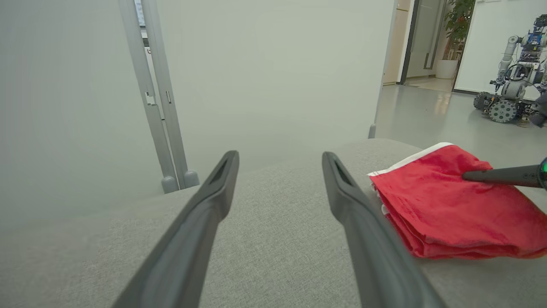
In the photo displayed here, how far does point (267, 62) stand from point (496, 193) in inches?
25.40

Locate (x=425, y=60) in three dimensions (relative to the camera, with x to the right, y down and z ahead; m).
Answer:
(2.989, -1.687, 3.988)

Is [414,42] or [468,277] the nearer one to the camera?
[468,277]

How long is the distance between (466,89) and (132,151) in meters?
4.27

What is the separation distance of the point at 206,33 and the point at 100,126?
0.38 m

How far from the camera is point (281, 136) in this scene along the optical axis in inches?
32.99

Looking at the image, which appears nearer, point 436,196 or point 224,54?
point 436,196

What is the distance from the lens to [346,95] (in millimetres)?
942

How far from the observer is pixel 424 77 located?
4199 mm

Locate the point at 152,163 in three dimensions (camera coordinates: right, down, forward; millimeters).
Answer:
(-368, 53, 632)

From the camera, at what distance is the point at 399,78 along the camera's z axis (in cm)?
385.9

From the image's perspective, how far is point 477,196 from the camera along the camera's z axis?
0.838 feet

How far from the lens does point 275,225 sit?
28.6cm

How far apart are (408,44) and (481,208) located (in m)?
4.42

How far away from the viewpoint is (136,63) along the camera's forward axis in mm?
530

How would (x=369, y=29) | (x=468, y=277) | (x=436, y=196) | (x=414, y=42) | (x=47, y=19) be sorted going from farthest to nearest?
(x=414, y=42) → (x=369, y=29) → (x=47, y=19) → (x=436, y=196) → (x=468, y=277)

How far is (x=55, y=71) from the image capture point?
45.4 cm

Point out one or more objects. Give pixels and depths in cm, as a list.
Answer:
- grey cushion [273,240]: 26.3 cm
- folded red garment [453,213]: 24.3 cm
